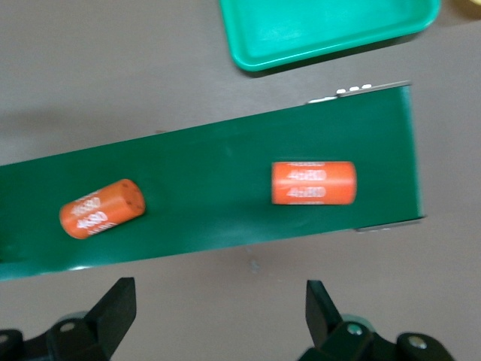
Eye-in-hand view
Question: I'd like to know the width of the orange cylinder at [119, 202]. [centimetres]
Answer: 4.5 cm

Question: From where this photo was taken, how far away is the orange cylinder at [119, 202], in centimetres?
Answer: 32.4 cm

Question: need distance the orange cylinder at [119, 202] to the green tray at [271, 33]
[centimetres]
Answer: 28.5 cm

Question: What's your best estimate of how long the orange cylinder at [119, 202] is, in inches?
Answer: 3.8 in

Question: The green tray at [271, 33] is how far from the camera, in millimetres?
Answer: 378 mm

